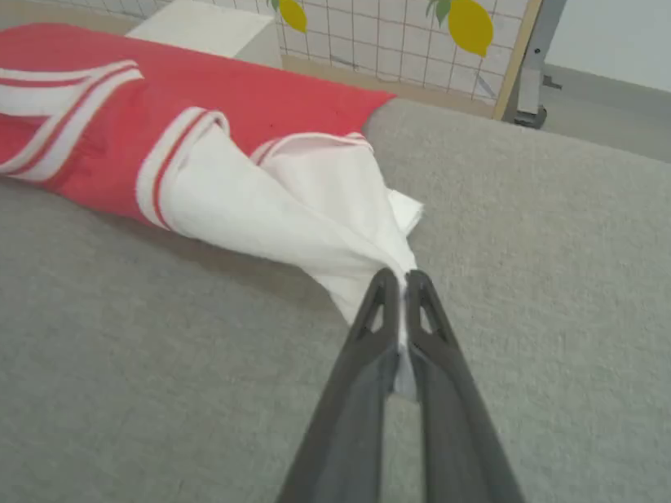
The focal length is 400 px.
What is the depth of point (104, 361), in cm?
16.3
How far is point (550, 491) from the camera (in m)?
0.151
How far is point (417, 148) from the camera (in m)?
0.260
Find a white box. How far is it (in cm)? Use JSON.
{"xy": [208, 31], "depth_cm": 75.1}
